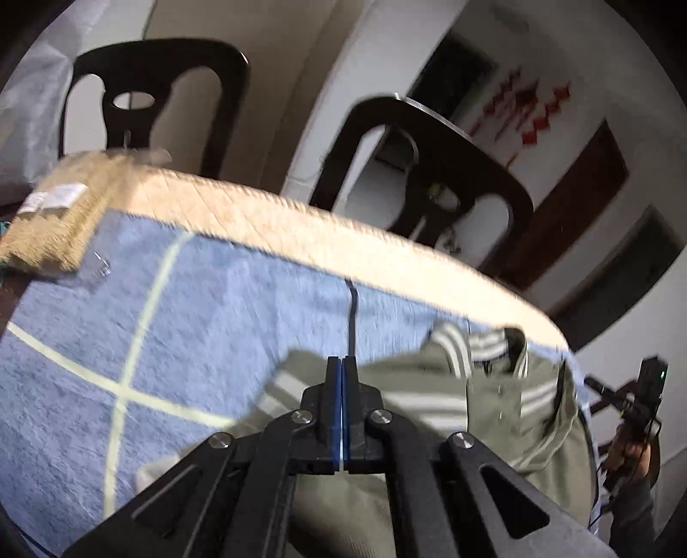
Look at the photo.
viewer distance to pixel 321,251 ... 10.3 in
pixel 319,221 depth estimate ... 11.6 in
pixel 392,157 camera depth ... 119.3 in
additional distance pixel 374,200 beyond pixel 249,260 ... 73.5 in
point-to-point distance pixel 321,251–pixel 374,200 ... 78.0 in
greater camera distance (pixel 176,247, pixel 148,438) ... pixel 176,247
